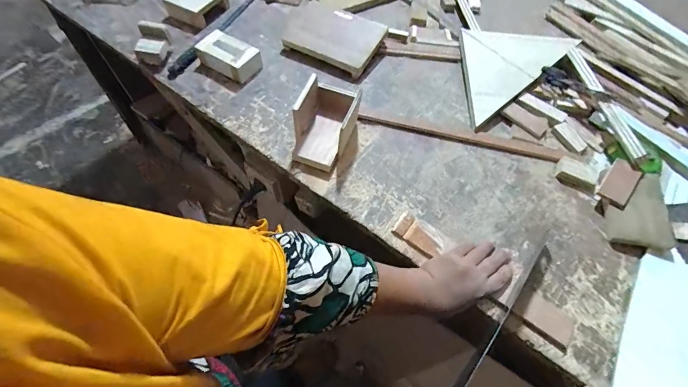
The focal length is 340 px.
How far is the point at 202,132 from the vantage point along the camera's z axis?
1045 mm

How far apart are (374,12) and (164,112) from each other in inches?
32.20

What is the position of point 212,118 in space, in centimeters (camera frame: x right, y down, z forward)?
(-23.7, -13.6, 61.8)

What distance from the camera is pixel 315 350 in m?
1.17

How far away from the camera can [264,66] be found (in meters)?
0.67

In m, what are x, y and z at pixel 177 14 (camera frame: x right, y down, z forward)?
(-0.374, -0.401, 0.769)

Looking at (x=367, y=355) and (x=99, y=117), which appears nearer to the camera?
(x=367, y=355)

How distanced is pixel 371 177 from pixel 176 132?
1.00m

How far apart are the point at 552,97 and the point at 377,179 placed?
1.339 feet

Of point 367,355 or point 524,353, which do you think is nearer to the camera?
point 524,353

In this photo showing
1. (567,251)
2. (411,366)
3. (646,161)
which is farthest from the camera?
(411,366)

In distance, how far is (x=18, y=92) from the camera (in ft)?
6.23

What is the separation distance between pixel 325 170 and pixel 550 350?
0.40 m

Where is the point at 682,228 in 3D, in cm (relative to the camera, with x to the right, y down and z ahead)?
(53.3, 5.6, 53.9)

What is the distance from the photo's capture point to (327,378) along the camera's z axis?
3.768 feet

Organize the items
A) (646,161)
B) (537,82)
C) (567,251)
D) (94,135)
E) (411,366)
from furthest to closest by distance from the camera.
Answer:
(94,135) → (411,366) → (537,82) → (646,161) → (567,251)

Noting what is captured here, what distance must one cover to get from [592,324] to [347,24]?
2.248 feet

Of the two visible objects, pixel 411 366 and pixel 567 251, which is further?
pixel 411 366

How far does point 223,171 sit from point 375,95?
29.16 inches

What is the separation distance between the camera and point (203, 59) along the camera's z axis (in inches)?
25.61

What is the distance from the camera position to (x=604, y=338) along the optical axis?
46.0 centimetres

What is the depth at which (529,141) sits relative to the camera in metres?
0.62

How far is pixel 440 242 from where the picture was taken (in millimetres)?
511
